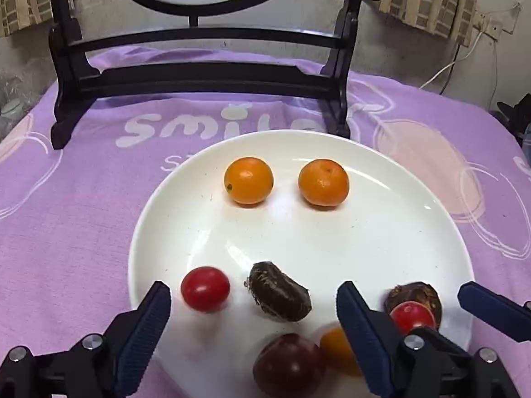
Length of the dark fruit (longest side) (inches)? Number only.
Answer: 1.8
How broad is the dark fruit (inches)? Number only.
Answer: 1.0
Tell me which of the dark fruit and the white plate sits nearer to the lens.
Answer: dark fruit
